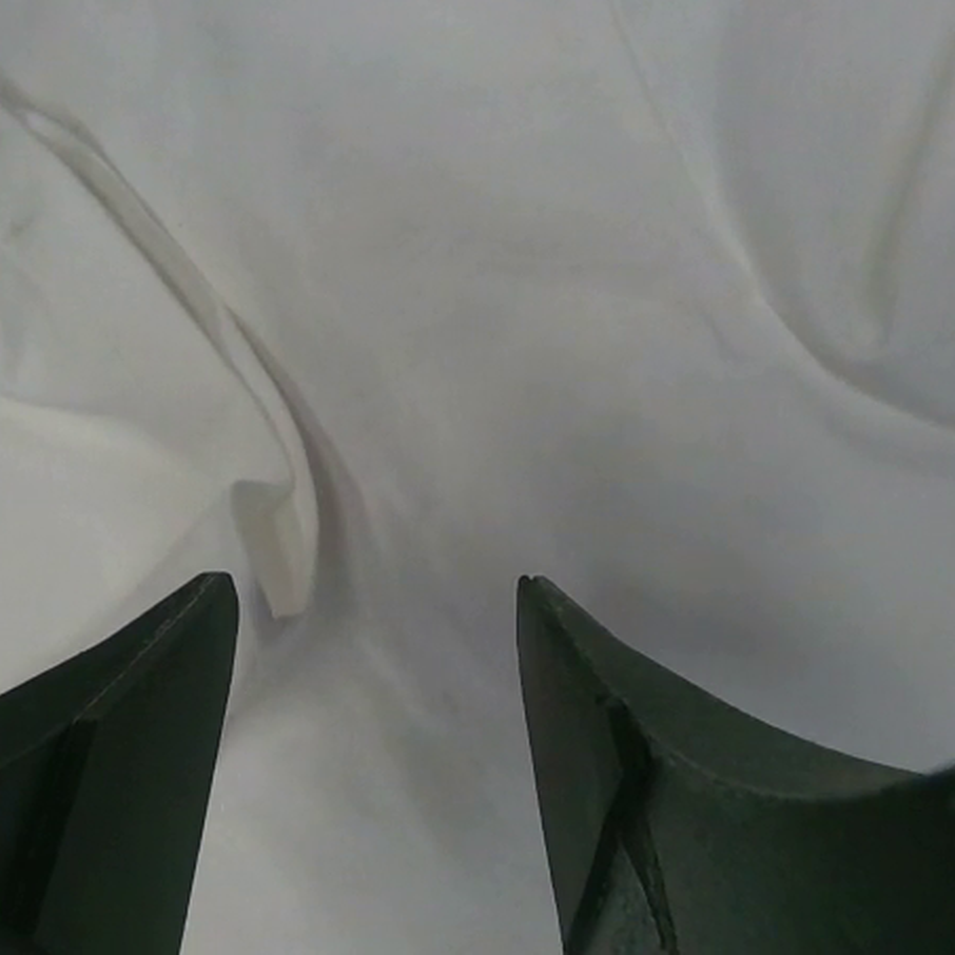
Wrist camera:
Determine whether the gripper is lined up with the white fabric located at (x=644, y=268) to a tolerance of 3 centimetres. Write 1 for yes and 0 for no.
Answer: 0
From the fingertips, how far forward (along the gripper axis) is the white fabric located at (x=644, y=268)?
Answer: 5.3 centimetres.
